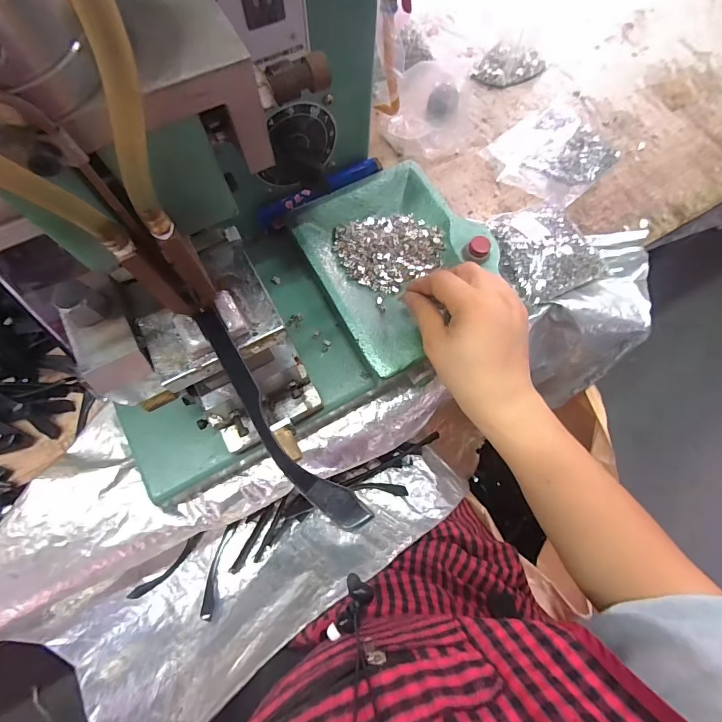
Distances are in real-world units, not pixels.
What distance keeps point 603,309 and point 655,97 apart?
395mm

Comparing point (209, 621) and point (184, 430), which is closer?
point (184, 430)

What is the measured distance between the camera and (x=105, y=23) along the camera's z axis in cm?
8.5

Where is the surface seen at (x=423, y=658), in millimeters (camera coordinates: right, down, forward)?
(37, 176, 230)

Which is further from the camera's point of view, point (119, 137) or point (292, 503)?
point (292, 503)

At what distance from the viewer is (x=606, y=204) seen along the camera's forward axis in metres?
0.52

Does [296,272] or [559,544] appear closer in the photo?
[559,544]

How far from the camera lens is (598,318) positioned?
17.32 inches

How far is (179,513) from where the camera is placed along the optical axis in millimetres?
370

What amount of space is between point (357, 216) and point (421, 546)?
14.76 inches

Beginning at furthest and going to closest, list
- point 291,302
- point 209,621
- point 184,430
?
point 209,621 → point 291,302 → point 184,430

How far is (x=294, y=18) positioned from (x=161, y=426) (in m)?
0.32

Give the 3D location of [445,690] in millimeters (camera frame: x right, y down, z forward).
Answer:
(45, 175, 207)

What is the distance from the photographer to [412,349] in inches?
13.73

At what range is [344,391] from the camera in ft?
1.20

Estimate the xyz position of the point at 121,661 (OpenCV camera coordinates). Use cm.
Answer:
(-26.1, 32.7, 42.5)

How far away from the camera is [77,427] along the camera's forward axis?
1.280 feet

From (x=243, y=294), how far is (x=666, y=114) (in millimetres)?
705

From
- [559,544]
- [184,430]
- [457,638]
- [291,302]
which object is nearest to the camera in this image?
[457,638]

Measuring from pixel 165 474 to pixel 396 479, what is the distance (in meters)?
0.27

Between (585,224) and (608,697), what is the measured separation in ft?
1.64

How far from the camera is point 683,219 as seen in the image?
0.54 m

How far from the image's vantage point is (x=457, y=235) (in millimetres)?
385
